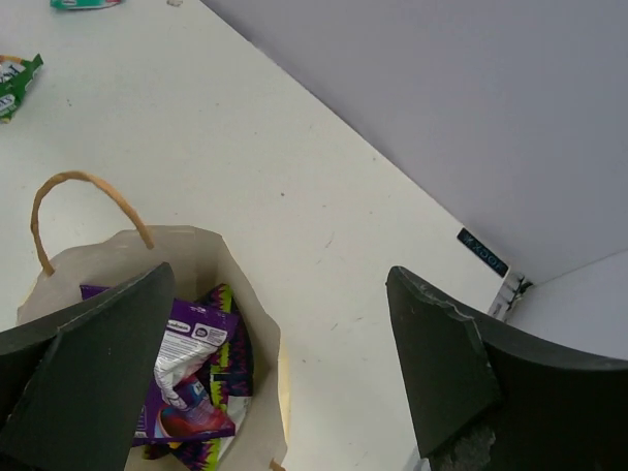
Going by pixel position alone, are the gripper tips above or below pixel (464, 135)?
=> below
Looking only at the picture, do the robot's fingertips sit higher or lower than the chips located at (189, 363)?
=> higher
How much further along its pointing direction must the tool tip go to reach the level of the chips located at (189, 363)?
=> 1.9 inches
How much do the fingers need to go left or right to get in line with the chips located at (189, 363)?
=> left by 3.5 inches
